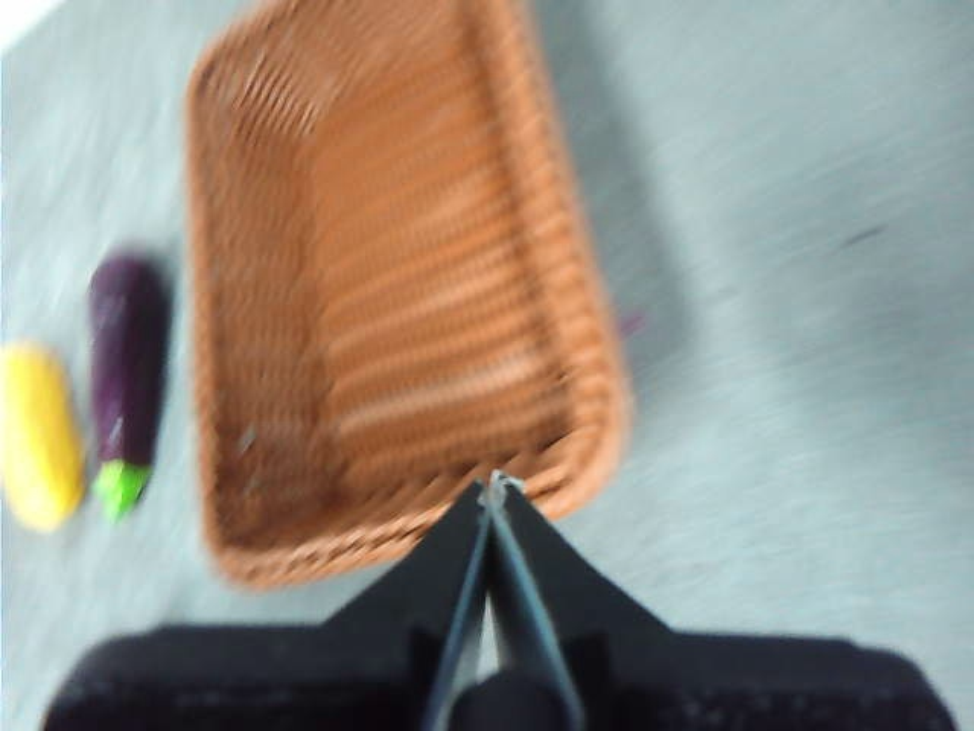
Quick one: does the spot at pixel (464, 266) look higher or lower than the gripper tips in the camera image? higher
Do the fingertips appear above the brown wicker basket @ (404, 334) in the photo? no
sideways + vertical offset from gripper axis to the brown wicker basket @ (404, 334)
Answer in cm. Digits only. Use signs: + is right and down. -4, 3
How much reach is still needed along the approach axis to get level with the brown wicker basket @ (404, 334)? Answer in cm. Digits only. 19
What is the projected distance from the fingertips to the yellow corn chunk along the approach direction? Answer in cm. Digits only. 24
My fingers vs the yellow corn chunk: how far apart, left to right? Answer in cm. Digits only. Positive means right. -27
